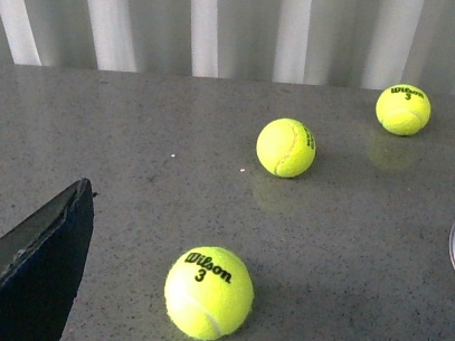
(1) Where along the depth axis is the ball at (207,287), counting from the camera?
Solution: 0.32 m.
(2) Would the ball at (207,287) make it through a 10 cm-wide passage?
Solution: Yes.
